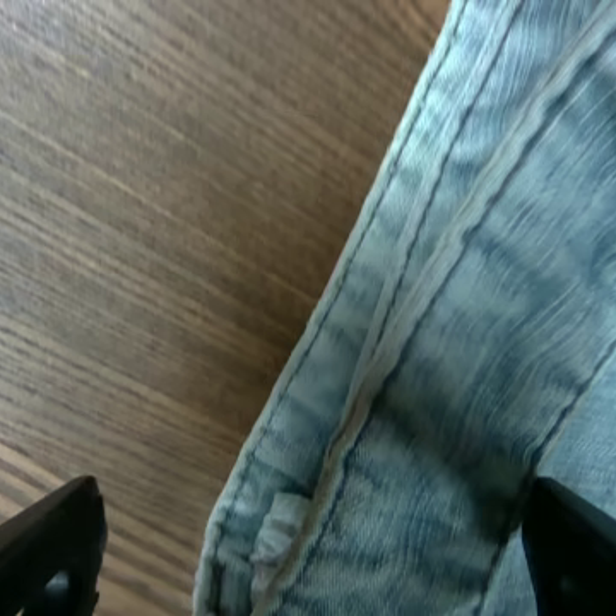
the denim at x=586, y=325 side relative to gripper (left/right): Right.
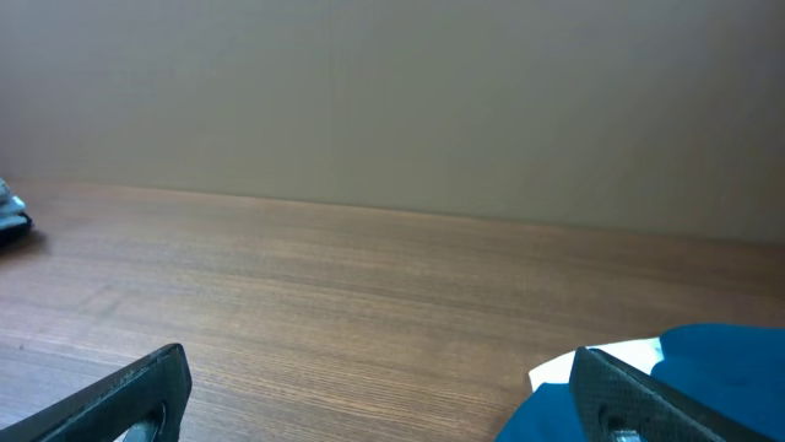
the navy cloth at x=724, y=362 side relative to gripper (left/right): Right.
